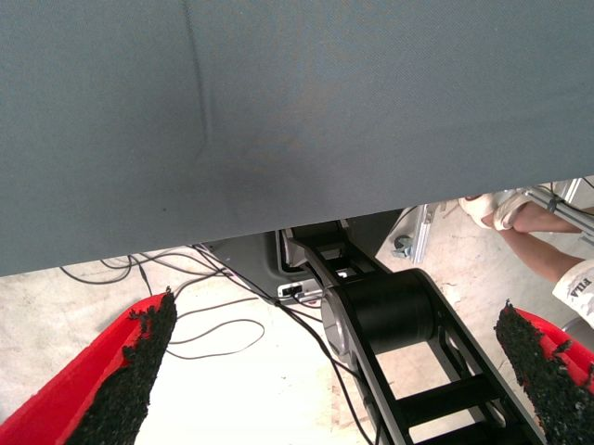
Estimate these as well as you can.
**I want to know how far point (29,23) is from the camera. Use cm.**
Somewhere near 16.6 cm.

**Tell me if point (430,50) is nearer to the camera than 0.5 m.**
yes

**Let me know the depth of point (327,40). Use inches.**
Around 8.1 in.

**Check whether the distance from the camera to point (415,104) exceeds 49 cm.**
no

